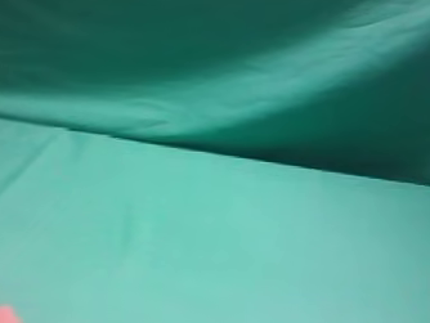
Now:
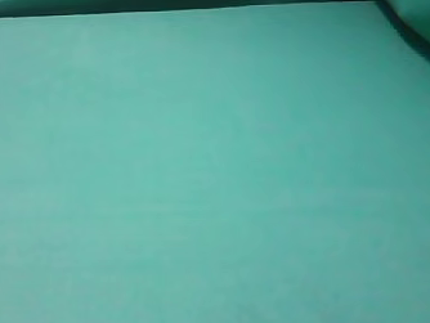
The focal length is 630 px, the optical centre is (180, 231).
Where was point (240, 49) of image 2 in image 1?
[386, 238]
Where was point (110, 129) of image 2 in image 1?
[254, 306]
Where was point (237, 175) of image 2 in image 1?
out of view
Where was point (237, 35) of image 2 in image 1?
[386, 220]
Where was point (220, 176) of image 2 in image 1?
out of view
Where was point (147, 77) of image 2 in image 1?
[295, 252]
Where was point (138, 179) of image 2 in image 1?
out of view
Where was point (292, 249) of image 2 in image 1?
out of view
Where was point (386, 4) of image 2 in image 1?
out of view
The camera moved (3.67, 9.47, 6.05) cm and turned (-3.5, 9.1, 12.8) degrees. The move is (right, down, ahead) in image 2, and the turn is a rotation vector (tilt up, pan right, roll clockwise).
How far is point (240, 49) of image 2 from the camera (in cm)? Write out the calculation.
In image 1: (386, 238)
Lens distortion: small
Without the rotation = (386, 238) rotated by (3.5, -9.1, -12.8) degrees = (273, 167)
Parallax in y = 167 - 49 = 118 px
Pixels from centre = 167 - 231 = -64 px
Depth = (focal length * move down - pixels from centre * move ahead) / parallax = (630 * 9.47 - (-64) * 6.05) / 118 = (5966.1 - (-387.2)) / 118 = 6353.3 / 118 = 53.8 cm
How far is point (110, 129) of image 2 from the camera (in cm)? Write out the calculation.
In image 1: (254, 306)
Lens distortion: small
Without the rotation = (254, 306) rotated by (3.5, -9.1, -12.8) degrees = (165, 260)
Parallax in y = 260 - 129 = 131 px
Pixels from centre = 260 - 231 = 29 px
Depth = (focal length * move down - pixels from centre * move ahead) / parallax = (630 * 9.47 - 29 * 6.05) / 131 = (5966.1 - 175.45) / 131 = 5790.65 / 131 = 44.2 cm
